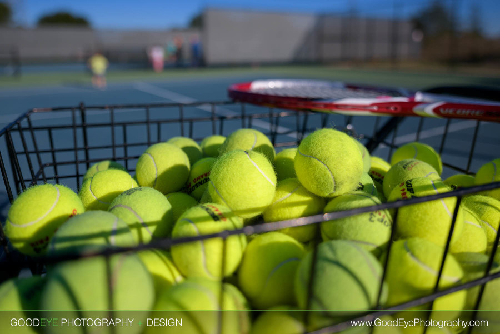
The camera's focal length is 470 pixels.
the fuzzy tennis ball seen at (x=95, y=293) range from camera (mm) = 310
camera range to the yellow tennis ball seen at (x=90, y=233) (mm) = 330
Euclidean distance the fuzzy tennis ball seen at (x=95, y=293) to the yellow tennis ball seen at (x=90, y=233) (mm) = 43
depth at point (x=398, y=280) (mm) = 339
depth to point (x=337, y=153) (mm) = 378
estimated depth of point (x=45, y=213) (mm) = 360
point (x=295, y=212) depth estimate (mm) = 377
